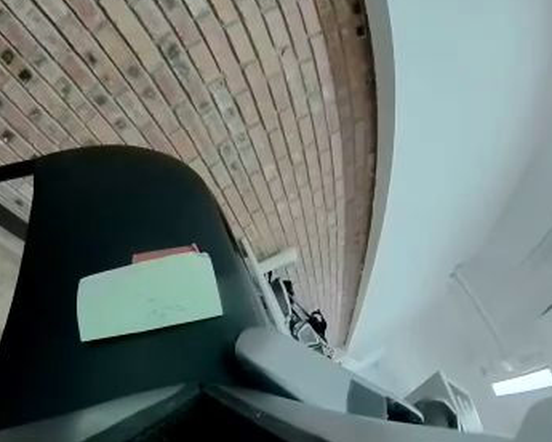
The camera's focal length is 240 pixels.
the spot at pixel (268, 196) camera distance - 1.02 m
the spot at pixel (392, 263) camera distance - 1.68 m
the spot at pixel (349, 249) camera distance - 1.61 m
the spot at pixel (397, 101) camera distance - 0.80 m
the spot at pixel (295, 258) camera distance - 1.29 m
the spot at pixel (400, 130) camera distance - 0.89 m
